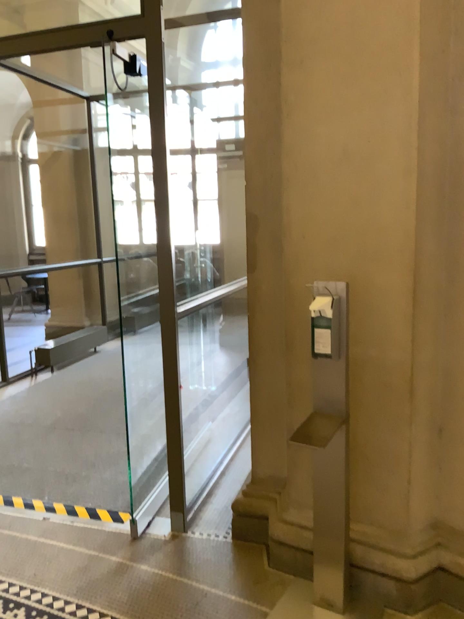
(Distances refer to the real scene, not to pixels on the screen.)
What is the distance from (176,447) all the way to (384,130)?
5.74ft

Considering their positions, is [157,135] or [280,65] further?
[157,135]

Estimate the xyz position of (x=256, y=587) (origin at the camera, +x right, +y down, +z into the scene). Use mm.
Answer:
(101, 1223, 2266)

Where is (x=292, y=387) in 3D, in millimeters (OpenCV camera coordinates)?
(267, 356, 2330)

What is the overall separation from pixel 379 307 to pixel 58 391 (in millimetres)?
3774

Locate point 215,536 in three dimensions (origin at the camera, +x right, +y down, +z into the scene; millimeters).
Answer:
(-92, 1172, 2654)

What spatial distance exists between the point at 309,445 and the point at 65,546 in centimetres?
149

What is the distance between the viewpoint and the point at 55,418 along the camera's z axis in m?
4.31

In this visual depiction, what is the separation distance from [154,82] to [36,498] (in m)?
2.40

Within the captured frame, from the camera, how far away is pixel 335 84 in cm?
200

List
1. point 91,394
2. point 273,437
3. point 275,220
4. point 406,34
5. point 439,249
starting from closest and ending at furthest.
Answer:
point 406,34 → point 439,249 → point 275,220 → point 273,437 → point 91,394

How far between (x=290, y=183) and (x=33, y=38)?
1.48 meters

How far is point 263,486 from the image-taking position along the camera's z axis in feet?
8.61

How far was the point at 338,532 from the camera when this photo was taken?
2.05 m

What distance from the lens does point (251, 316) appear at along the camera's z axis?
2533mm

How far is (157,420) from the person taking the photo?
4.17 metres

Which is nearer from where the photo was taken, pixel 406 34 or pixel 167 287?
pixel 406 34

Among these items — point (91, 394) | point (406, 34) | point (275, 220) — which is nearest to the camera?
point (406, 34)

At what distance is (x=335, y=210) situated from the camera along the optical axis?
2.08 m

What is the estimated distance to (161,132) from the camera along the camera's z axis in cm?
242

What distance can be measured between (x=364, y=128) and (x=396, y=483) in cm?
142

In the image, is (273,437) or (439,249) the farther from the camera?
(273,437)

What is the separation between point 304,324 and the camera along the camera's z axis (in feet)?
7.00
